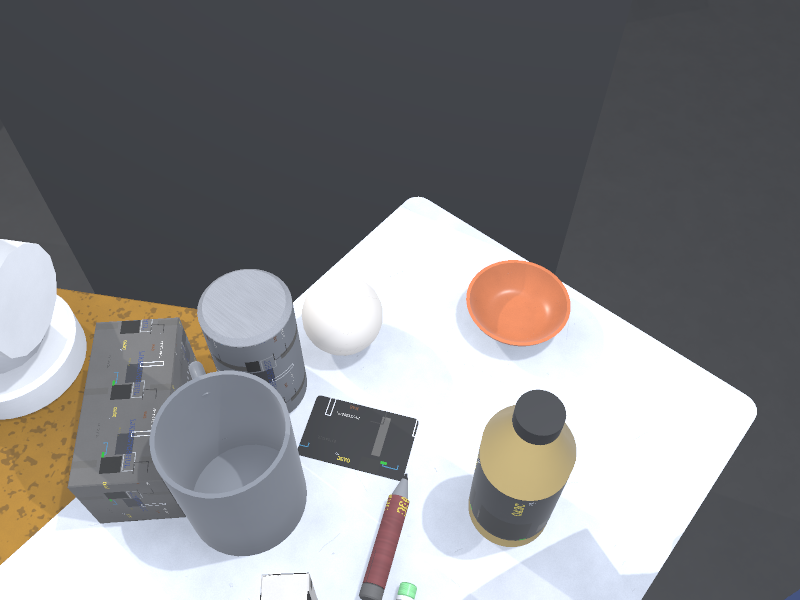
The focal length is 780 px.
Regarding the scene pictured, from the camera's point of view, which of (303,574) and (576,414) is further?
(576,414)

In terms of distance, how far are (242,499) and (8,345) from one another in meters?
0.218

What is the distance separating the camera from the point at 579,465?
603mm

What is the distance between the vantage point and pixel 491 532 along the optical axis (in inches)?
21.81

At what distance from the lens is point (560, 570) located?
1.828ft

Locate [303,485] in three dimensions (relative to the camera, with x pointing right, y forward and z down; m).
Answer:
(-0.070, 0.566, 0.135)

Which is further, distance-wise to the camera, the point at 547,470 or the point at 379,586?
the point at 379,586

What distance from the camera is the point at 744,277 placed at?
178.3 centimetres

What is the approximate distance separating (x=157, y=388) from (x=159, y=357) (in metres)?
0.026

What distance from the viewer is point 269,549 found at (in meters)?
0.564

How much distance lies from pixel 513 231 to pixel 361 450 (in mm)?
533

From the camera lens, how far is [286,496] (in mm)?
523

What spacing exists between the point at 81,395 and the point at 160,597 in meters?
0.185

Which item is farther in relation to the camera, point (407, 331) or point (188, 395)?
point (407, 331)

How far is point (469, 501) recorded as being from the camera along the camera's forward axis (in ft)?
1.883

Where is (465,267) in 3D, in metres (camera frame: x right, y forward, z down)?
(0.060, 0.713, -0.030)

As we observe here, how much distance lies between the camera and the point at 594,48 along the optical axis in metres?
0.808
